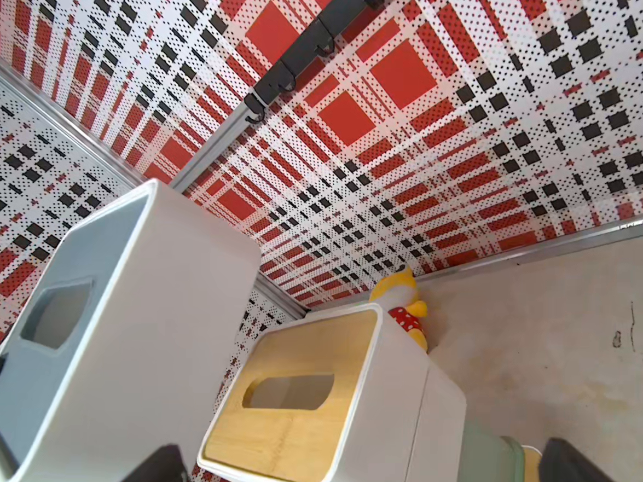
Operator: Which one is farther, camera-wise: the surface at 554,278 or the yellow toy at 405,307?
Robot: yellow toy at 405,307
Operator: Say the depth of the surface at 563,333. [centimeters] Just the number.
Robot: 46
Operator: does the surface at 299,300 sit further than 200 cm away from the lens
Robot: no
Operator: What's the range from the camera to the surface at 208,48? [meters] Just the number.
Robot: 0.58
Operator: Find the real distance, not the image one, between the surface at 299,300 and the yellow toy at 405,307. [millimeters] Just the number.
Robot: 468
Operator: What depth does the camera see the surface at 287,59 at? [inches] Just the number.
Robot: 20
